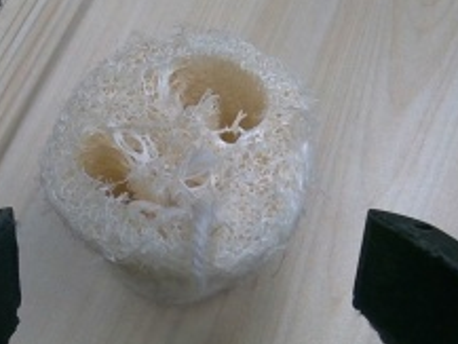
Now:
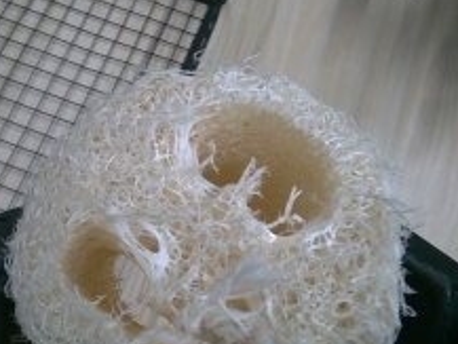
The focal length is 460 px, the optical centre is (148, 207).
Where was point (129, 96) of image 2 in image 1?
moved
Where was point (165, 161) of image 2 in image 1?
moved
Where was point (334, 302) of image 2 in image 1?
moved
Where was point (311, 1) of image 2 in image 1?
out of view
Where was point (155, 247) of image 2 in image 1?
moved
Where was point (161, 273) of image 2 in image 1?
moved
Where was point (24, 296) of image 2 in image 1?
moved
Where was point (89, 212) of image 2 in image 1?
moved
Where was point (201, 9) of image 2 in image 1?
out of view
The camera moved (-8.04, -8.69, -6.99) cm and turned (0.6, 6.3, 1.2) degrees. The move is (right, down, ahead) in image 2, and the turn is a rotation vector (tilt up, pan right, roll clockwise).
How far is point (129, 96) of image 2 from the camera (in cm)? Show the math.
Same point in image 1: it moved, so can't triangulate
Estimated depth ≈ 7.7 cm
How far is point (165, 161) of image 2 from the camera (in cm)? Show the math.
Same point in image 1: it moved, so can't triangulate
Estimated depth ≈ 7.1 cm
